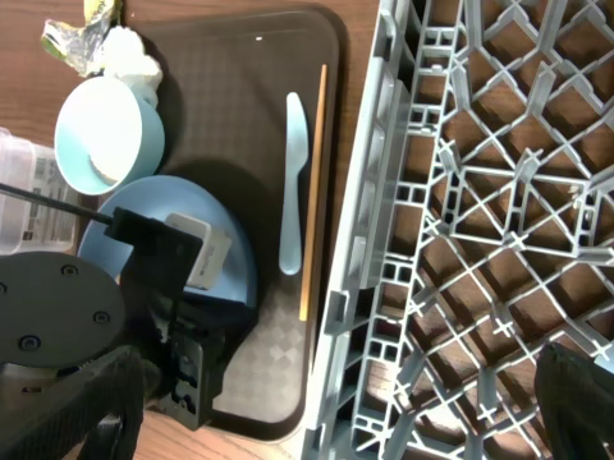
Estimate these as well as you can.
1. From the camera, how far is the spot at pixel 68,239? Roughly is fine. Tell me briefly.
In camera coordinates, the spot at pixel 68,239 has a depth of 0.50 m.
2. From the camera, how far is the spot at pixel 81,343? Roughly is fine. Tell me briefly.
In camera coordinates, the spot at pixel 81,343 has a depth of 0.18 m.
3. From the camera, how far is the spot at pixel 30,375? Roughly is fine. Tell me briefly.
In camera coordinates, the spot at pixel 30,375 has a depth of 0.16 m.
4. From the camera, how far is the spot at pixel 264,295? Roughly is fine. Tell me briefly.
In camera coordinates, the spot at pixel 264,295 has a depth of 0.40 m.
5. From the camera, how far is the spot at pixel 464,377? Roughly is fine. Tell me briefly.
In camera coordinates, the spot at pixel 464,377 has a depth of 0.33 m.
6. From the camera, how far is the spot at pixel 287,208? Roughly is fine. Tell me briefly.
In camera coordinates, the spot at pixel 287,208 has a depth of 0.39 m.
